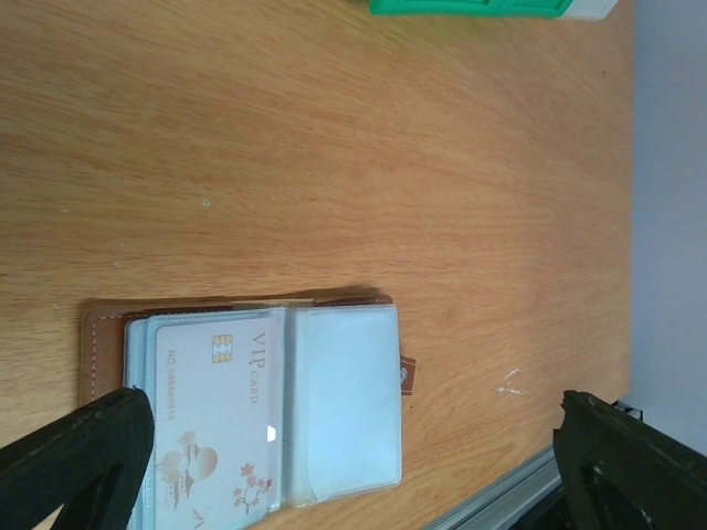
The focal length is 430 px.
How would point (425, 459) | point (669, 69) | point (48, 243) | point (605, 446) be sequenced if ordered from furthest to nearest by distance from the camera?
1. point (669, 69)
2. point (425, 459)
3. point (48, 243)
4. point (605, 446)

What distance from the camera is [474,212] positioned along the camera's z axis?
328 millimetres

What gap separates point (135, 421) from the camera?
89 millimetres

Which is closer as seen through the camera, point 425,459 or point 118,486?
point 118,486

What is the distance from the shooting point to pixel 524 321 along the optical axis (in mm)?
387

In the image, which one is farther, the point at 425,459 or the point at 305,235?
the point at 425,459

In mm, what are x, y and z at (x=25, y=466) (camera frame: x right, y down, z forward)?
(-47, 29, 62)

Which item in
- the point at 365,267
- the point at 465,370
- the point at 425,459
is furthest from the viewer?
the point at 465,370

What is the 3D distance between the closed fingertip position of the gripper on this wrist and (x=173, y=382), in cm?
9.7

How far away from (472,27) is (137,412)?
344mm

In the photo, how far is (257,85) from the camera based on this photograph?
0.657 ft

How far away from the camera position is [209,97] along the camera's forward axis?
0.184 m

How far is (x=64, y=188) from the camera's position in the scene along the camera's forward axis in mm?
148

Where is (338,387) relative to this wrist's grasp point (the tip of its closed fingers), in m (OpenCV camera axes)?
(-0.006, 0.027, 0.116)

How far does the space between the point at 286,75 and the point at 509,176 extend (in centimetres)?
22.9

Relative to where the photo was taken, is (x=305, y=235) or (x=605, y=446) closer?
(x=605, y=446)

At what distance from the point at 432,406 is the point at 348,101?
0.204m

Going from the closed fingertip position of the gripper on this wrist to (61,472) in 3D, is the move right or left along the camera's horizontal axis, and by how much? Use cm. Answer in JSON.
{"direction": "left", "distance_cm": 4.6}

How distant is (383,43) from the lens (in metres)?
0.259

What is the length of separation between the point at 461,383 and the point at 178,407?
0.215 metres

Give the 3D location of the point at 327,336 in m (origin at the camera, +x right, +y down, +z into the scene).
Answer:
(-0.011, 0.036, 0.210)

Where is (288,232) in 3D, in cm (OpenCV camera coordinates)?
(-3.0, -1.4, 21.2)

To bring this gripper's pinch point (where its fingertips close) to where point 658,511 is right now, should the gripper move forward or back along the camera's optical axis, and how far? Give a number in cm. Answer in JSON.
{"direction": "back", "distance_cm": 3.1}

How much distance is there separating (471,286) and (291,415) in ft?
0.594

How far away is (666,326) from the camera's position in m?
0.616

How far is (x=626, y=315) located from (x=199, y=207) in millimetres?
632

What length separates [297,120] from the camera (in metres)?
0.216
